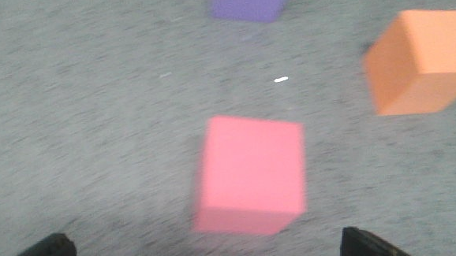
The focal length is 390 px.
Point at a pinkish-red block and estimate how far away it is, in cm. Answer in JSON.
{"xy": [252, 175], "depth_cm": 23.7}
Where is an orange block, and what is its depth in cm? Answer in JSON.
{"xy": [411, 64], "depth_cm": 29.8}
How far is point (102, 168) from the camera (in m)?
0.29
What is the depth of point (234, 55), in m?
0.35
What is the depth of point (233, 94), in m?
0.33
